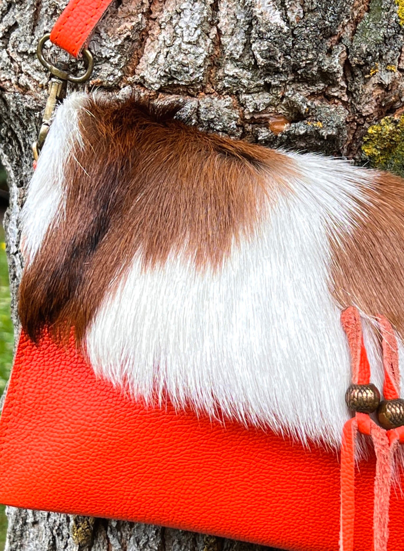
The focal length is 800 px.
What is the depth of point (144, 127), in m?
0.27
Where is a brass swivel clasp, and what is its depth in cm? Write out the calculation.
Position in the image: (57, 88)
Edge pixels: (34, 160), (84, 48)
Apparent size = sqrt((84 - 34)^2 + (160 - 48)^2) = 123 px
True size ≈ 4.3 cm
Depth = focal length * true size / apparent size = 800 * 4.3 / 123 = 28.0 cm
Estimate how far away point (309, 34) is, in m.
0.28
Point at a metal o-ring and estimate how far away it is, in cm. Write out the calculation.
Position in the image: (60, 71)
Edge pixels: (36, 51), (90, 74)
Apparent size = sqrt((90 - 36)^2 + (74 - 51)^2) = 59 px
True size ≈ 2.1 cm
Depth = focal length * true size / apparent size = 800 * 2.1 / 59 = 28.5 cm
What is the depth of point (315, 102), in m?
0.29
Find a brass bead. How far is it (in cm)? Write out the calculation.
Position in the image: (362, 397)
Edge pixels: (345, 396), (380, 400)
Apparent size = sqrt((380 - 345)^2 + (400 - 396)^2) = 35 px
True size ≈ 1.1 cm
Depth = focal length * true size / apparent size = 800 * 1.1 / 35 = 25.1 cm
